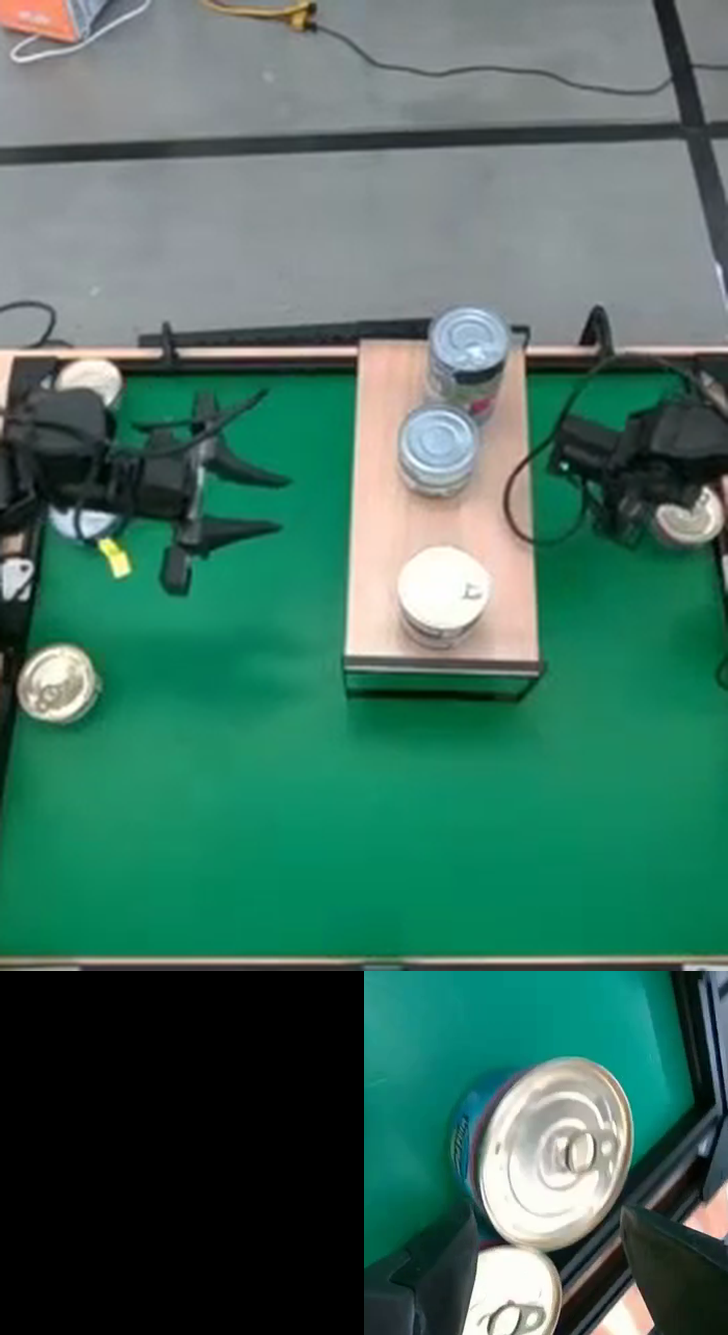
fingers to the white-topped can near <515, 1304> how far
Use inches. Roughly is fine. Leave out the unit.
3

